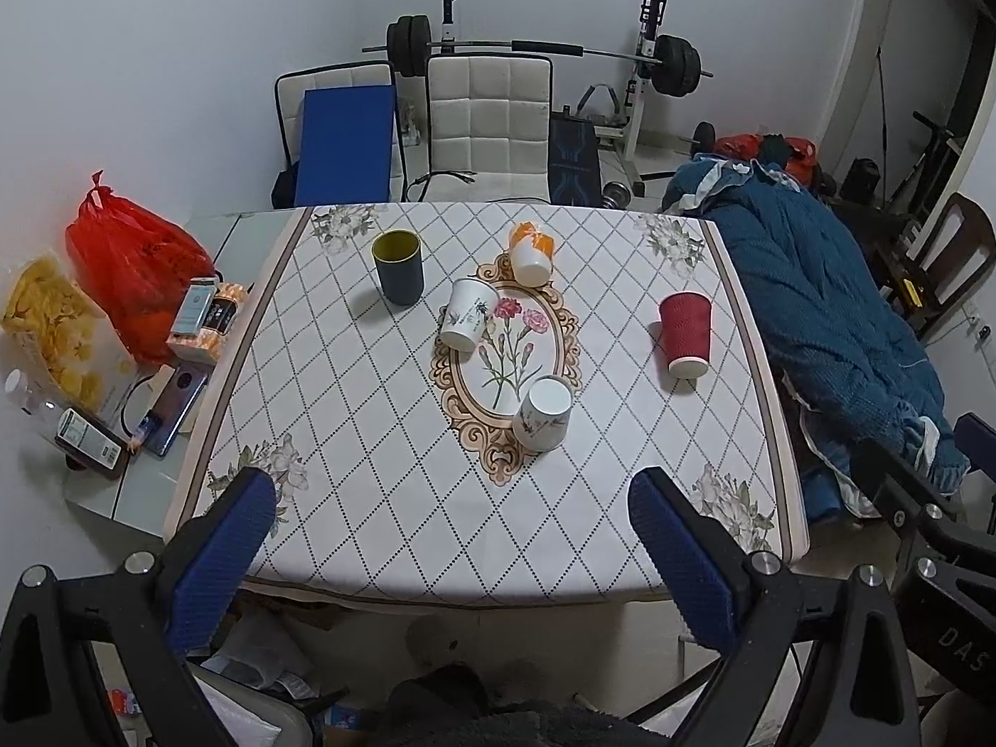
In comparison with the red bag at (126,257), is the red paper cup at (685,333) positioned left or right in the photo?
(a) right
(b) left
(a) right
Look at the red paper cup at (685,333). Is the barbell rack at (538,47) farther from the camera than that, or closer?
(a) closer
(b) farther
(b) farther
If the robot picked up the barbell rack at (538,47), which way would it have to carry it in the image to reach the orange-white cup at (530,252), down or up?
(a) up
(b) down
(b) down
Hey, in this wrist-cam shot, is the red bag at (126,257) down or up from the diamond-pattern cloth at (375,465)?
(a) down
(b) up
(b) up
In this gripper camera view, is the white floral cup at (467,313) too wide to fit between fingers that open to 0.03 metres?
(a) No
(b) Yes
(b) Yes
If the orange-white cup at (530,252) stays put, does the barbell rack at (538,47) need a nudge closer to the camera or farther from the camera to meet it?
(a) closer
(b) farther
(a) closer
